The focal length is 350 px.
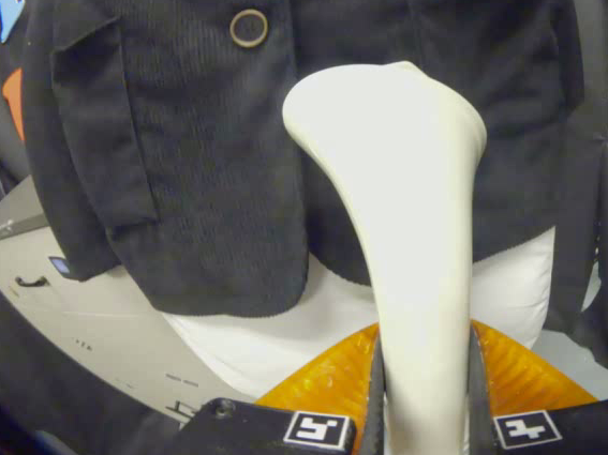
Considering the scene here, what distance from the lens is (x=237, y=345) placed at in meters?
0.260

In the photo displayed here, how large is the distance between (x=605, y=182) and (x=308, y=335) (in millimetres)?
787

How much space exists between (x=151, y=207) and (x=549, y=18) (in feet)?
0.935

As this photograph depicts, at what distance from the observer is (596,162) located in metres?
0.559

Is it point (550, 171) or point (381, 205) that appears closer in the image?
point (381, 205)

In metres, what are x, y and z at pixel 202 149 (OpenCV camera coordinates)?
(-0.062, -0.048, 0.190)

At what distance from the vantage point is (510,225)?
7.85 inches

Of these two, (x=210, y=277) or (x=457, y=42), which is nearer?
(x=457, y=42)

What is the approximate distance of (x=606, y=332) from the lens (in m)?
0.730

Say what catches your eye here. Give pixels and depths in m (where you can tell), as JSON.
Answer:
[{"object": "white garment", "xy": [271, 338], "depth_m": 0.255}, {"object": "dark corduroy jacket", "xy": [218, 119], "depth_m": 0.183}, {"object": "cream garment steamer", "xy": [401, 163]}]

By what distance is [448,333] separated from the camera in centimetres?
11.1

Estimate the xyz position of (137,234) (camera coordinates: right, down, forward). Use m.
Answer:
(-0.117, 0.010, 0.217)

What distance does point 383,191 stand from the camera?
0.428ft

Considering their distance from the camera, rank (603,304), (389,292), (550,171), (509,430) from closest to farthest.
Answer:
1. (509,430)
2. (389,292)
3. (550,171)
4. (603,304)

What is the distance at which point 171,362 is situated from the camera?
1.466ft

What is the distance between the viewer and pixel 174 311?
0.782 ft

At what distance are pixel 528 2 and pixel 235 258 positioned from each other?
0.254 metres

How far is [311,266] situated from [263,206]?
5.8cm
